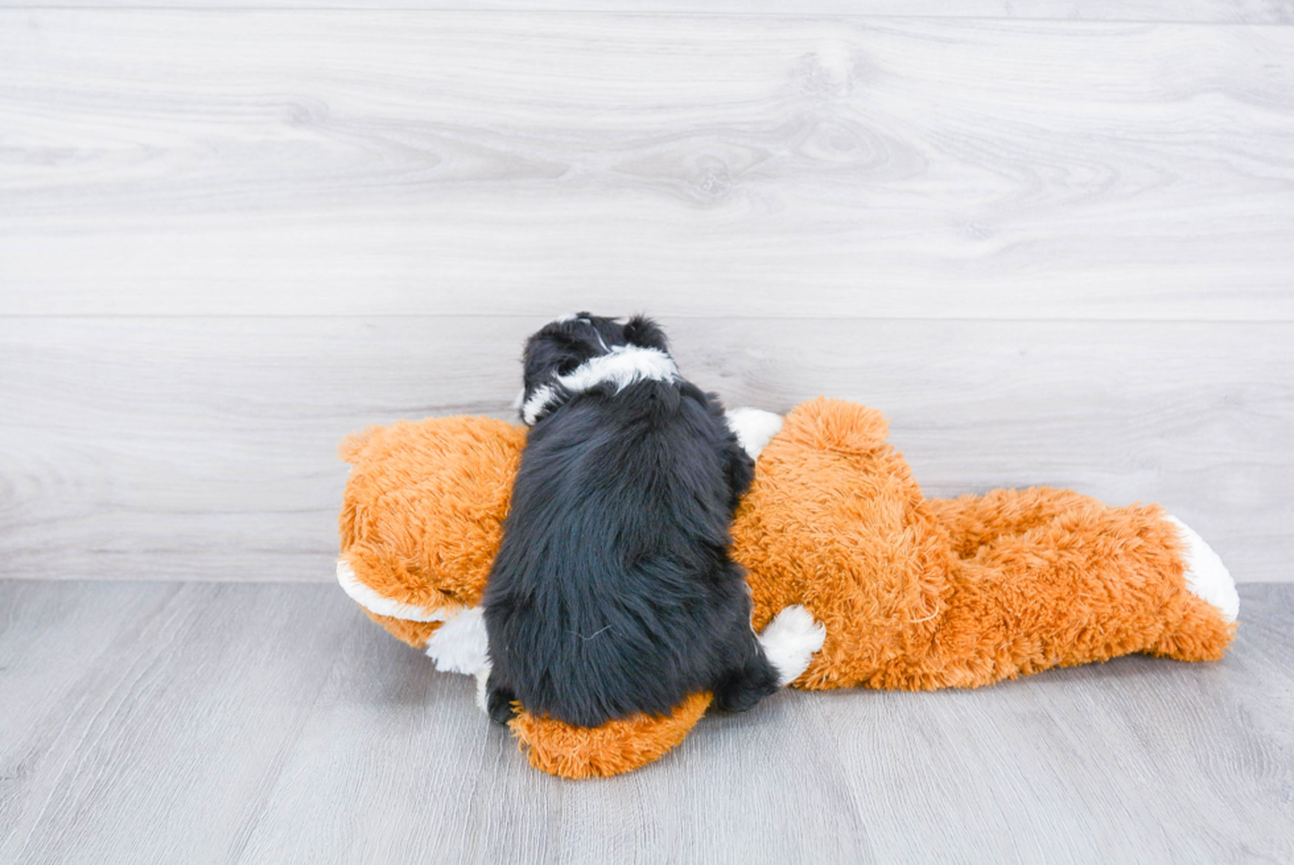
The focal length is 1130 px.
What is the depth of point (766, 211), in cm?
91.9
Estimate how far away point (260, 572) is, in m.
1.01
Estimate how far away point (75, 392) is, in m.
0.96
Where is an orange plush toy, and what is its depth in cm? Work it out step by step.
Position in the image: (806, 557)
Edges: (343, 544), (1235, 590)
Size in the image = sqrt((1235 - 343)^2 + (590 - 544)^2) = 893 px
Real size: about 65.9 cm
Distance from the camera = focal length * real size / size in the image = 1130 * 65.9 / 893 = 83.4 cm
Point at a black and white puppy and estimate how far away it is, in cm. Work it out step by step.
Position in the image: (626, 539)
Edges: (598, 317), (646, 709)
Size in the image = sqrt((646 - 598)^2 + (709 - 317)^2) = 395 px
Real size: about 25.8 cm
Distance from the camera = focal length * real size / size in the image = 1130 * 25.8 / 395 = 73.8 cm
